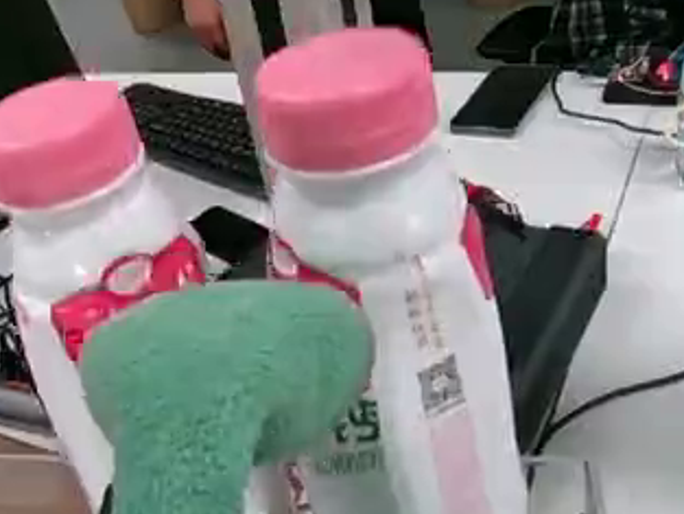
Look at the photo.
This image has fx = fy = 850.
<question>The point at <492, 40> closer than 1900 mm to the lens?</question>
<answer>yes</answer>
<question>How much distance separates the camera from the green cloth seen at <202, 421>? Tell me briefly.</question>
<answer>Looks like 136 mm.</answer>
<question>The point at <632, 178>: less than 400 mm from camera?</question>
<answer>no</answer>
<question>Need depth of the point at <595, 486> from the camera. Answer in a sentence.</question>
<answer>I'd say 293 mm.</answer>
<question>depth from camera for the point at <486, 208>
Tell me briefly.</question>
<answer>About 738 mm.</answer>
<question>Judging from the image, how far is the point at <595, 486> from the green cloth seen at <202, 421>? Tell me briefly.</question>
<answer>About 194 mm apart.</answer>
<question>Can you tell how far the point at <348, 326> is from the camera? Tell me briefly.</question>
<answer>165 mm.</answer>
<question>So how far away from us is the point at <123, 270> in this picture? Tell me briefly.</question>
<answer>207 mm or so.</answer>
